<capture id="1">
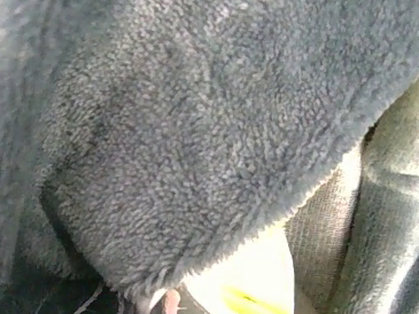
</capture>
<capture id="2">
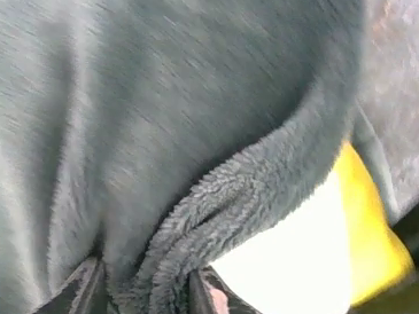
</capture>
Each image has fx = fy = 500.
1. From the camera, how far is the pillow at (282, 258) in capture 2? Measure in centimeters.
14.1
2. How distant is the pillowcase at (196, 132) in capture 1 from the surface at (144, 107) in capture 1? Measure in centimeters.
1.3
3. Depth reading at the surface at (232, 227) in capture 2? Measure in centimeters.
13.0
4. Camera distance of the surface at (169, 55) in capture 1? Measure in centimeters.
11.0
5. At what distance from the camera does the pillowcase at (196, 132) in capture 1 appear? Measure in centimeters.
11.1
